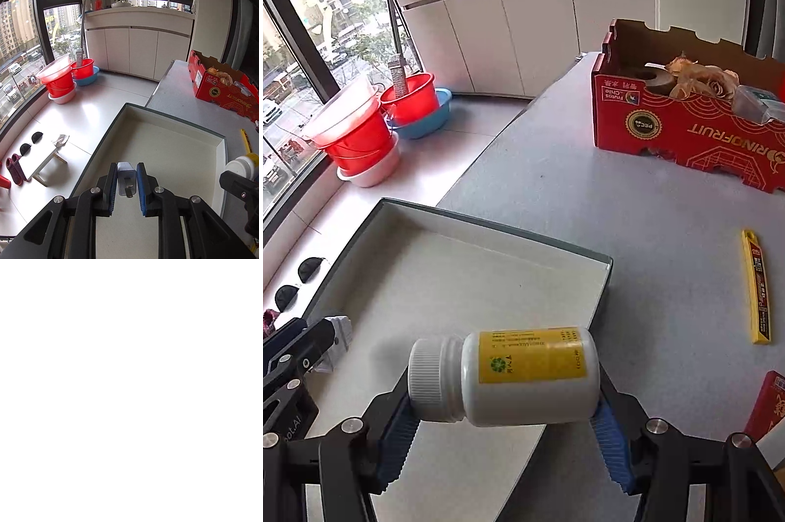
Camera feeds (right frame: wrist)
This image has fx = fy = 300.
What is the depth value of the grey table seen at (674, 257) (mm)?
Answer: The camera is 208mm from the grey table seen at (674, 257).
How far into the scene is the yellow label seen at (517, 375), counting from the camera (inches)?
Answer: I'd estimate 3.5in.
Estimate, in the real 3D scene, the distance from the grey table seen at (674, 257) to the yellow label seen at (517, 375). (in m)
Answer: They're about 0.182m apart.
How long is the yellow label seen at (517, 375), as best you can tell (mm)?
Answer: That's around 33mm.
